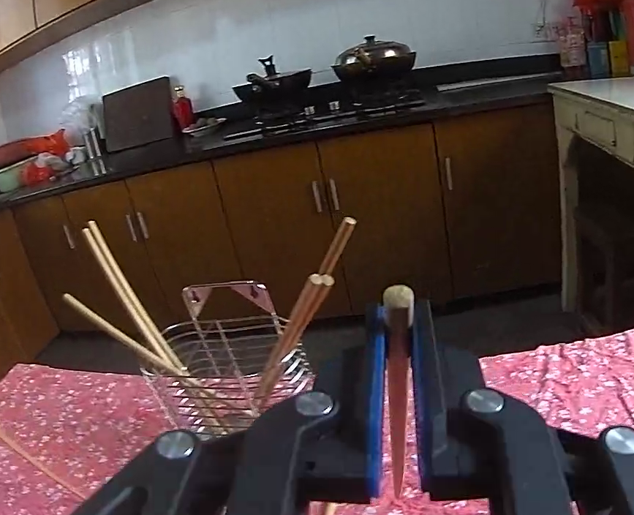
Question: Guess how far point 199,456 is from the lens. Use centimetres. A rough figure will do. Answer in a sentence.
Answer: The z-distance from the camera to point 199,456 is 7 centimetres.

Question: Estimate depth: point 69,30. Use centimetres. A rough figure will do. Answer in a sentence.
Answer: Point 69,30 lies at roughly 180 centimetres from the camera.

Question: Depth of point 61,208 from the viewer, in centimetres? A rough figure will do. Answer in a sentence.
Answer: Seen from the camera, point 61,208 lies at a depth of 168 centimetres.

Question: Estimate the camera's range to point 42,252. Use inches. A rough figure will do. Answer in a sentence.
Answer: Point 42,252 lies at roughly 71 inches from the camera.

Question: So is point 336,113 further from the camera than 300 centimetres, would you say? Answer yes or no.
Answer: no

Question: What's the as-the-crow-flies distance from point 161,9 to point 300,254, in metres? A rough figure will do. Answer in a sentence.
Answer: Taking depth into account, point 161,9 and point 300,254 are 1.36 metres apart.

